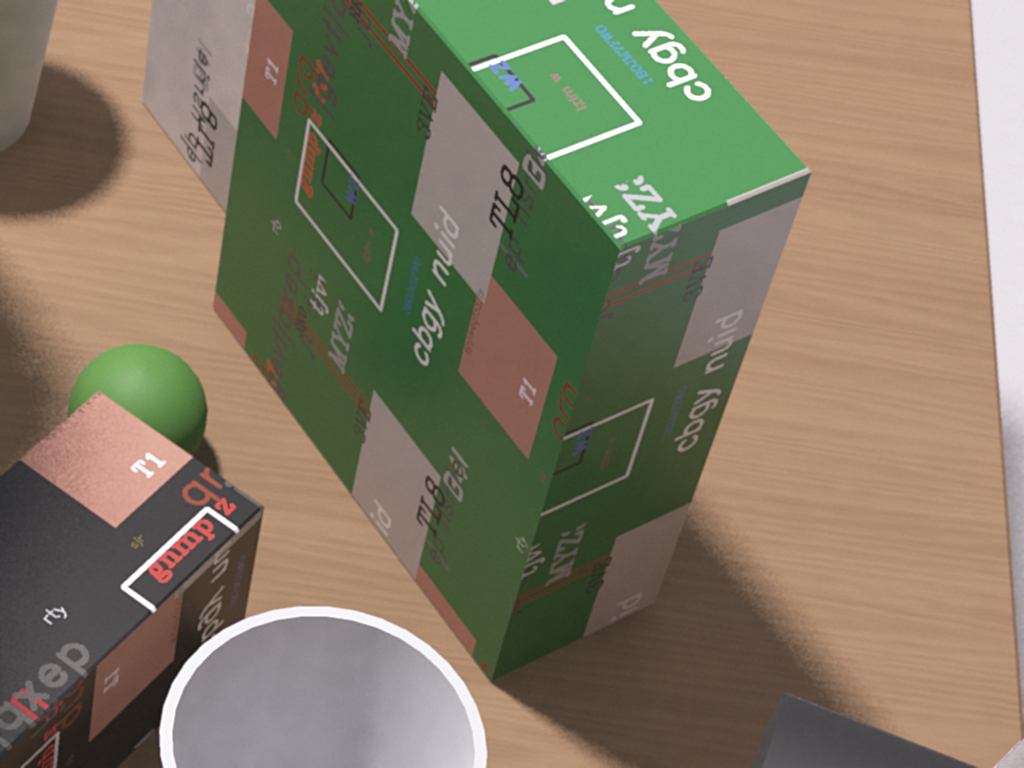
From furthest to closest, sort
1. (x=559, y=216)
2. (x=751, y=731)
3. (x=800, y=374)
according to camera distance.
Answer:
1. (x=800, y=374)
2. (x=751, y=731)
3. (x=559, y=216)

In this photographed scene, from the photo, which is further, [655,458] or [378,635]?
[655,458]

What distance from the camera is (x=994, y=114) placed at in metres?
2.06

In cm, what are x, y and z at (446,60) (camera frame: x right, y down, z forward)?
(-1.7, -8.5, 75.2)

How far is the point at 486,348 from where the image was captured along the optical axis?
0.79 m

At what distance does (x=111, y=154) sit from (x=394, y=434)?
0.18 m

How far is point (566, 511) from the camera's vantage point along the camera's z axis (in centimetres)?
80.7

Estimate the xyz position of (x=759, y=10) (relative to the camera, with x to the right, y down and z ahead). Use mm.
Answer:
(94, -141, 1078)

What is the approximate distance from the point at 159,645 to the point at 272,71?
17.4 cm

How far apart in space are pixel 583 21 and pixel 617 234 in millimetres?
76

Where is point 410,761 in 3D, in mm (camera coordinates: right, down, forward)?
(-28, 103, 781)

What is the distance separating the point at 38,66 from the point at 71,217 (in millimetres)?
51

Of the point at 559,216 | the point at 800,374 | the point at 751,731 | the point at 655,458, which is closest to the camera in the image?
the point at 559,216

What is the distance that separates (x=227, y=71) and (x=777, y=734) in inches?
14.67

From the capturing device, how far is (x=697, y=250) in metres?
0.74

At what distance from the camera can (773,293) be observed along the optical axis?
38.83 inches

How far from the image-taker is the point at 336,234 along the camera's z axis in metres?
0.84

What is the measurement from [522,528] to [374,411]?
7.7cm

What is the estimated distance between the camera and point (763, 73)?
105.6 centimetres

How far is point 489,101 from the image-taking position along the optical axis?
29.18 inches

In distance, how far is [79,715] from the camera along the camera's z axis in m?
0.77

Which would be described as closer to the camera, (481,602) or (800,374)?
(481,602)

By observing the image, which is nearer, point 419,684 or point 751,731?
point 419,684
